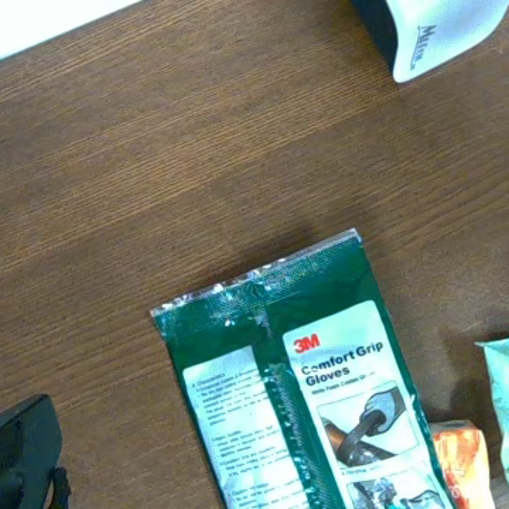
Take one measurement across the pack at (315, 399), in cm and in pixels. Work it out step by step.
Physical size: about 13.2 cm
Edge pixels: (203, 441), (406, 366)
Size in pixels = sqrt((406 - 203)^2 + (441 - 366)^2) = 216 px
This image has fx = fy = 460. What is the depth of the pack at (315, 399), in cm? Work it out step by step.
Depth = focal length * physical size / size in pixels = 460 * 13.2 / 216 = 28.1 cm
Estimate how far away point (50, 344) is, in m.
0.303
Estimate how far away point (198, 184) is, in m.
0.319
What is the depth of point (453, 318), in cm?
30.6
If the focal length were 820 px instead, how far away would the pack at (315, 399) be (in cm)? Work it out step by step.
Depth = focal length * physical size / size in pixels = 820 * 13.2 / 216 = 50.1 cm
